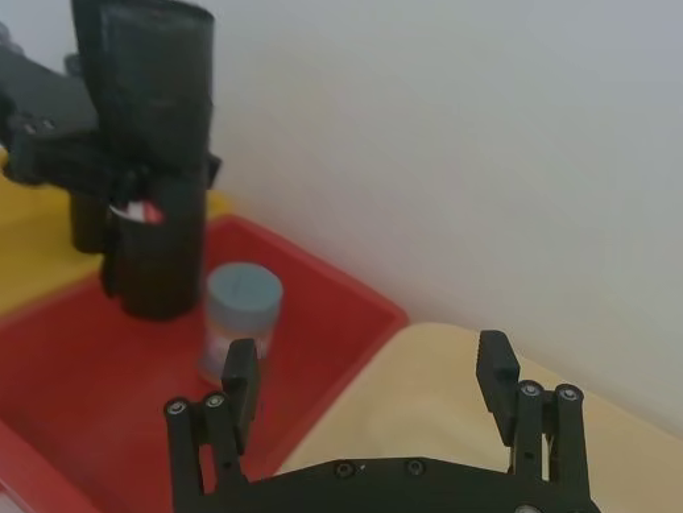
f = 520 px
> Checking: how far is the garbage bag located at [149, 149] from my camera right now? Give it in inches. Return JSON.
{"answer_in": 9.1}
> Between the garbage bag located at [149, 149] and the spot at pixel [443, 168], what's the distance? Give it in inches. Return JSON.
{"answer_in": 8.1}
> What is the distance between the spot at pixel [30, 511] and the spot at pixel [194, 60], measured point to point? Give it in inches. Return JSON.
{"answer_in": 7.9}
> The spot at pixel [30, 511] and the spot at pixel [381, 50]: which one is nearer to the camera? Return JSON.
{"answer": "spot at pixel [30, 511]"}
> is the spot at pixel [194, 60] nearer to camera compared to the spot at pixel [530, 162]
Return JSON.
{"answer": true}
